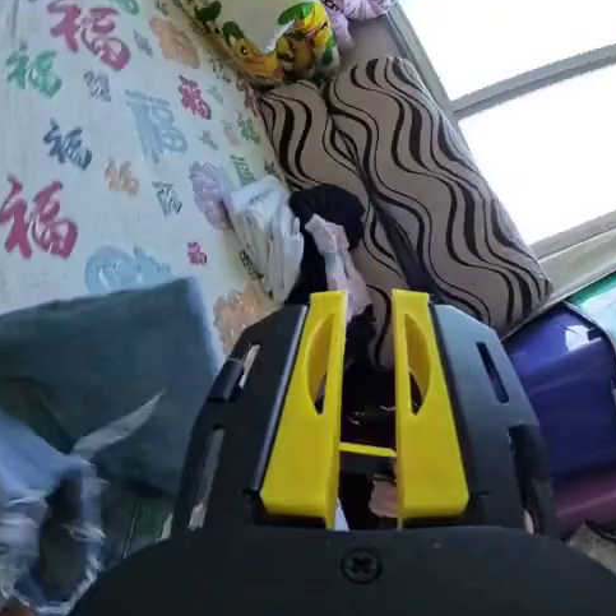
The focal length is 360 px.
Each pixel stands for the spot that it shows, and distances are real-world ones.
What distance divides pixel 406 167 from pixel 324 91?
0.410 m

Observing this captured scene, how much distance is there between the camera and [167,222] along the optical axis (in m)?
0.599

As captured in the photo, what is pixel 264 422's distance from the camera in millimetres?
80

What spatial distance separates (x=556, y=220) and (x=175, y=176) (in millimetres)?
1491

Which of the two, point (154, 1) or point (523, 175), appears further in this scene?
point (523, 175)

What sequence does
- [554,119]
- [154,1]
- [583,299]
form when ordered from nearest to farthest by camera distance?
[154,1]
[583,299]
[554,119]

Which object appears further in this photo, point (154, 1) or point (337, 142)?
point (337, 142)

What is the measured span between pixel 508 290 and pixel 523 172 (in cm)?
71.9

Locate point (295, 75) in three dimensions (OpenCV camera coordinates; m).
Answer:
(-0.077, -0.866, 1.185)

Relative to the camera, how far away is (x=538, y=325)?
951mm

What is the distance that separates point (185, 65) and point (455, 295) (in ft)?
3.334

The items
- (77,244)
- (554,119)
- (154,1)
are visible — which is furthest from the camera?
(554,119)

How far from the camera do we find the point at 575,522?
69.3 cm

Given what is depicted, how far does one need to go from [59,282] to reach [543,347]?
3.417 feet

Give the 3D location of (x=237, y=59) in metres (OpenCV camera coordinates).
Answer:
(-0.251, -0.772, 0.966)

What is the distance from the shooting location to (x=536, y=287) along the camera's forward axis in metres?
0.960

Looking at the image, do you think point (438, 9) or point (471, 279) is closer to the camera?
point (471, 279)

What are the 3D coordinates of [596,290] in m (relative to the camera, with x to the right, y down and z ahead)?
(0.920, -0.046, 0.908)

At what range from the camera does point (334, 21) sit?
98.5 cm

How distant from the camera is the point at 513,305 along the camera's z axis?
38.32 inches

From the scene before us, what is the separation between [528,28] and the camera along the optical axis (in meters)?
1.112

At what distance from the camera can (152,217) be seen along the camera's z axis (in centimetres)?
57.1

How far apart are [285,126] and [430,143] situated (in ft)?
1.576
